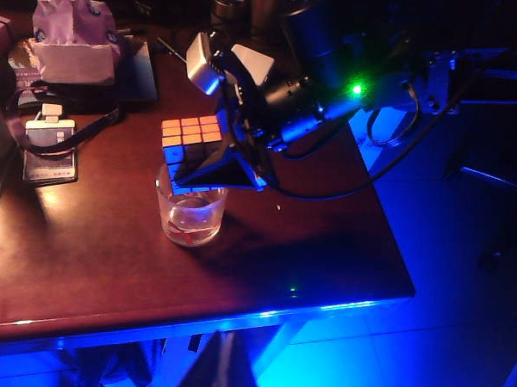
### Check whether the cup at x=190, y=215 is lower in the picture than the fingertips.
no

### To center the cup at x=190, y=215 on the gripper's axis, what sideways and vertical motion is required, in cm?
left by 7.3, down by 15.8

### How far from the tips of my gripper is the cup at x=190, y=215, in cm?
33.6

